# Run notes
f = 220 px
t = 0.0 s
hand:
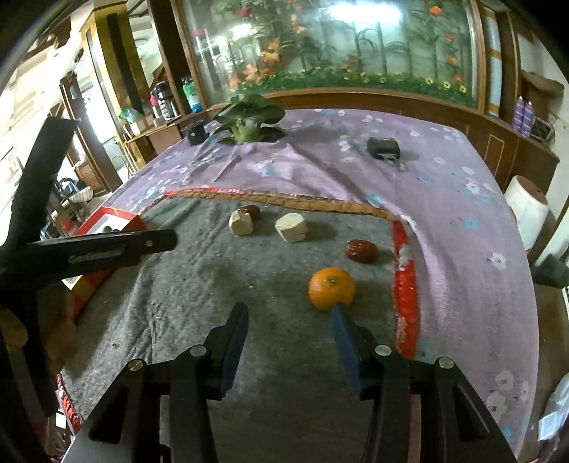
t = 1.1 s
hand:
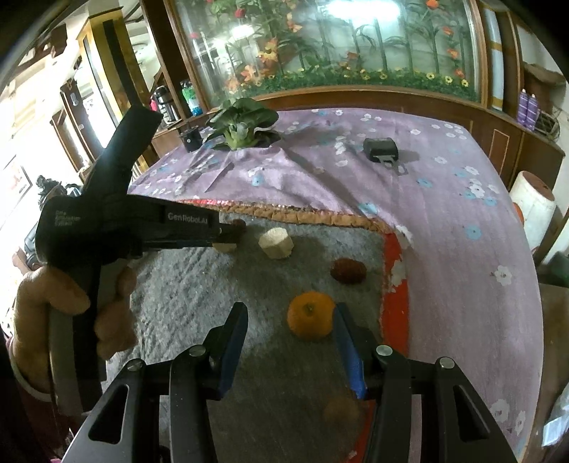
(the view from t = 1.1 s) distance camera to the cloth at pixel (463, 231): 17 cm
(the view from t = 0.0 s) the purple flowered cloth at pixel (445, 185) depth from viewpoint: 24 cm
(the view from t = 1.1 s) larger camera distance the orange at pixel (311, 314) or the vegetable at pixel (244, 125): the vegetable
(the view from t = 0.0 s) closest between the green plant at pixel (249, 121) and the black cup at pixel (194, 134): the green plant
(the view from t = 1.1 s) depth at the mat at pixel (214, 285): 20 cm
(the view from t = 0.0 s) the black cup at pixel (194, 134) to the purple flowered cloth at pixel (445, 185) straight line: 61 cm
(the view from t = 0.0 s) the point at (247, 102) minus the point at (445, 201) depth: 14 cm
